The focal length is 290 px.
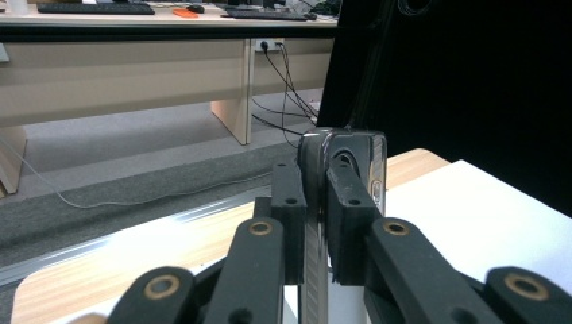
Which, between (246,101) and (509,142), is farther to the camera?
(246,101)

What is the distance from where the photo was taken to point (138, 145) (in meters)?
1.842

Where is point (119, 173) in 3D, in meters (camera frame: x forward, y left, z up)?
(1.596, 0.911, -0.061)

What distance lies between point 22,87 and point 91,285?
4.395 feet

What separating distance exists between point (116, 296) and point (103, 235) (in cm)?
107.9

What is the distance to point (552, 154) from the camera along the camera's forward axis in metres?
0.947

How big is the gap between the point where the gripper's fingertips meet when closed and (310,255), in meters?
0.028

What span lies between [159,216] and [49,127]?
1236 mm

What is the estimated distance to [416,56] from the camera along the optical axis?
4.182 feet

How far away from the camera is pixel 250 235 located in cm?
6.8

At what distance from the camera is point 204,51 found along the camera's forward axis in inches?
59.01

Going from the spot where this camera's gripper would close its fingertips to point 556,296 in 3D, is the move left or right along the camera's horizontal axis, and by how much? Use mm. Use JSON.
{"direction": "right", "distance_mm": 37}

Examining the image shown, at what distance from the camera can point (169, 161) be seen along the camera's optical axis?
68.09 inches

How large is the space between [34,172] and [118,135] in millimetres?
501

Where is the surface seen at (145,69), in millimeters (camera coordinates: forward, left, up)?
(1423, 687, 453)

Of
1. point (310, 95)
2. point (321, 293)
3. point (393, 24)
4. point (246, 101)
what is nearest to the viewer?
point (321, 293)

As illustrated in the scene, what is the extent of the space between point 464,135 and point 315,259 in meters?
1.297

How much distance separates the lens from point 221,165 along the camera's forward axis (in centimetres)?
174.0

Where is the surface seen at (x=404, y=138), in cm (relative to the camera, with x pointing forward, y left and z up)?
(143.4, -58.0, 11.8)

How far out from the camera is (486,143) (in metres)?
1.113

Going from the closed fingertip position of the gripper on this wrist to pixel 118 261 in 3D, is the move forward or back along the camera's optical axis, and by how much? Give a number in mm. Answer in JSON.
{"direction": "forward", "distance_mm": 274}

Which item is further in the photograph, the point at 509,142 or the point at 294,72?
the point at 294,72

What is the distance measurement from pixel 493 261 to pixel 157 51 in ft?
4.923

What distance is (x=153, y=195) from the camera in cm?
147.7

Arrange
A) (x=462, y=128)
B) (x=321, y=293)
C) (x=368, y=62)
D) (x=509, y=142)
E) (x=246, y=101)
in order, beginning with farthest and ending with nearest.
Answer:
(x=246, y=101), (x=368, y=62), (x=462, y=128), (x=509, y=142), (x=321, y=293)

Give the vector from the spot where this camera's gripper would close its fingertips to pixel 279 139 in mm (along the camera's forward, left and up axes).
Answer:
(1939, 50, 166)

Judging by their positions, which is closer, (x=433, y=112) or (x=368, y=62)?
(x=433, y=112)
